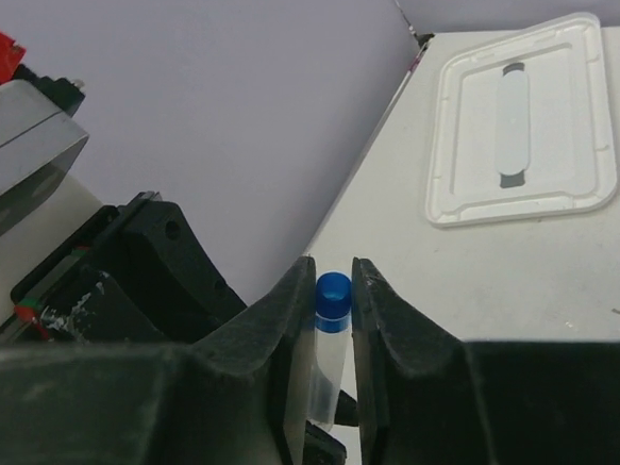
The width across the white lid works out to 22 cm.
The z-distance from the camera to the white lid is 55 cm.
